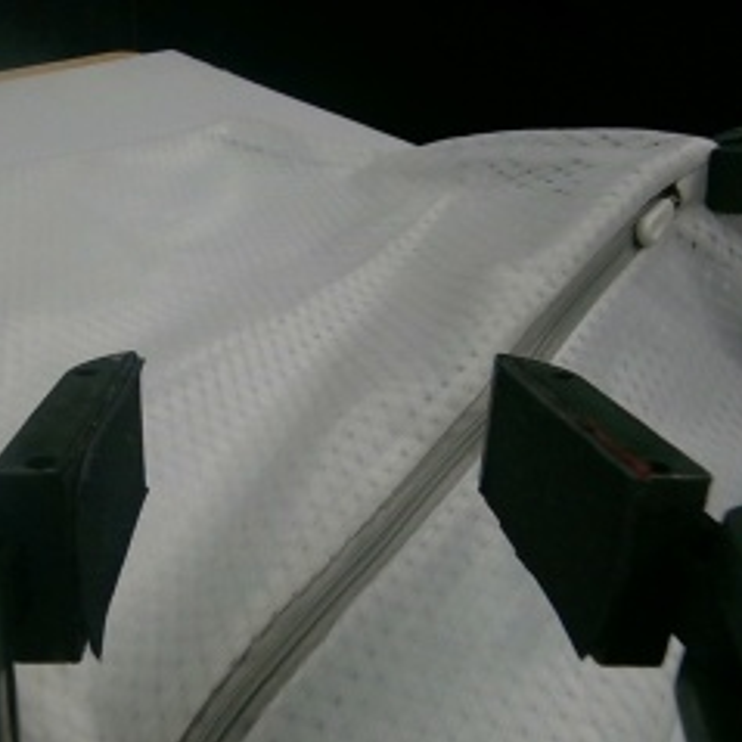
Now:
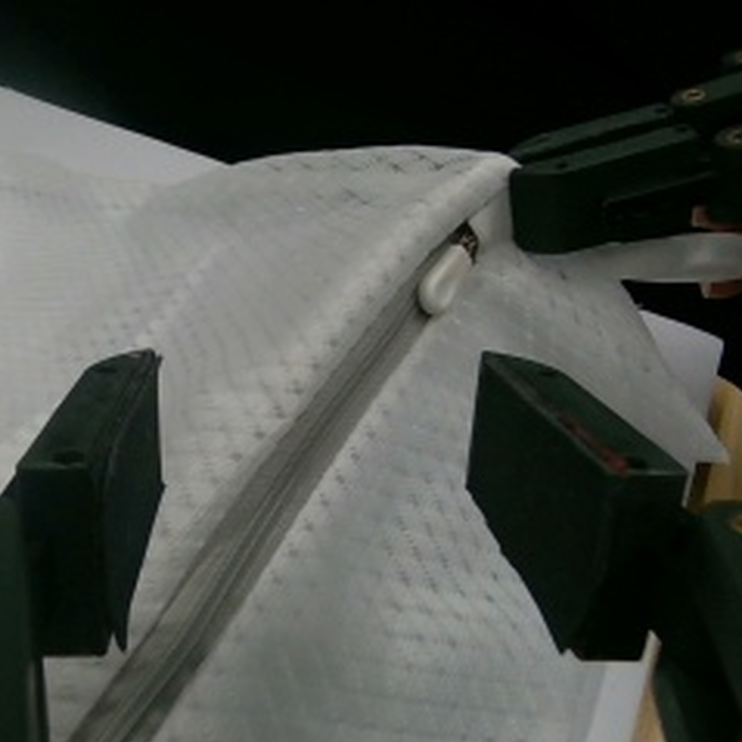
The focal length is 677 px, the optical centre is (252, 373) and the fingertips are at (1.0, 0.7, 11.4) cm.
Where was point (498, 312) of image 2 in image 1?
[687, 254]
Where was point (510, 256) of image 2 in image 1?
[702, 213]
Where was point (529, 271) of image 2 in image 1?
[715, 226]
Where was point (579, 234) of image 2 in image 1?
out of view
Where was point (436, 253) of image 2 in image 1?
[649, 204]
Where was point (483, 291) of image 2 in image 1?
[679, 236]
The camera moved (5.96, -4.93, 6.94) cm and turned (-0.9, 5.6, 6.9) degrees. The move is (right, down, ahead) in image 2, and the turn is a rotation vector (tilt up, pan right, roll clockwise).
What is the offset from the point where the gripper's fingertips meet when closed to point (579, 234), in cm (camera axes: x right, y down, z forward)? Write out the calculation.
Same point in image 1: out of view, so can't triangulate
Estimated depth: about 16.2 cm
Right of the camera = (x - centre x) * depth / focal length = (579 - 252) * 16.2 / 677 = 7.8 cm
Down from the camera = (y - centre y) * depth / focal length = (234 - 373) * 16.2 / 677 = -3.3 cm
Offset = (right, down, depth) - fingertips = (7.8, -3.3, 16.2) - (1.0, 0.7, 11.4) = (6.8, -4.0, 4.8) cm
Between the fingers? no
